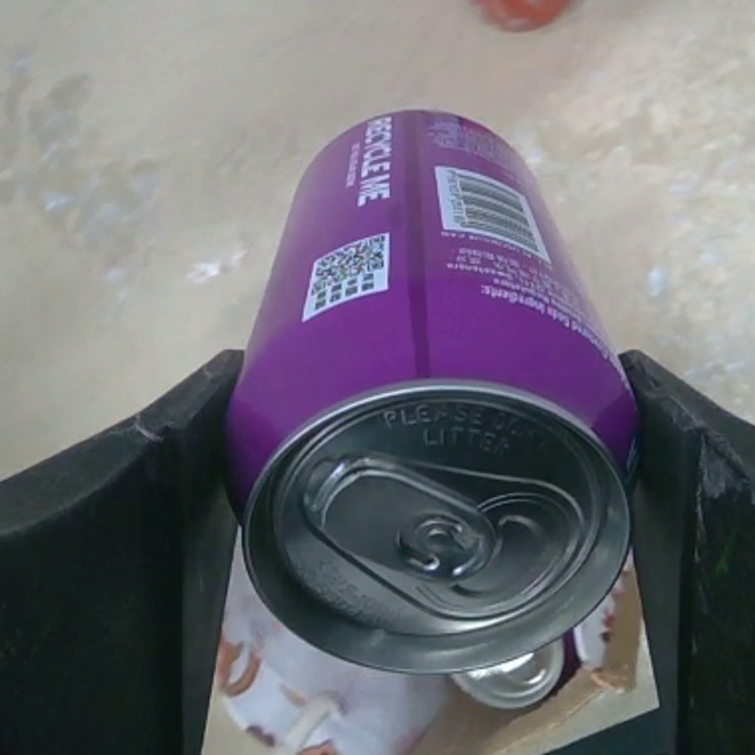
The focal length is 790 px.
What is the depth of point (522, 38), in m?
0.449
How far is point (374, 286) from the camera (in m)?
0.119
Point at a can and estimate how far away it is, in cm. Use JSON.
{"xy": [432, 424], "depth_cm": 10.5}
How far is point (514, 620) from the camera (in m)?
0.120
